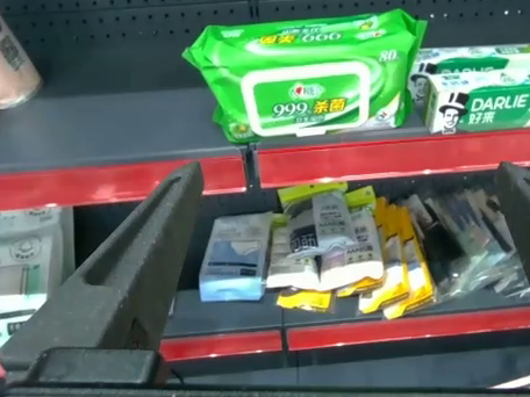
Measure longest side of the green wipes pack near <307, 76>. Tell me briefly.
0.179 m, roughly.
The green wipes pack near <307, 76> — how wide is it in reality? Tell me briefly.
That'd be about 0.105 m.
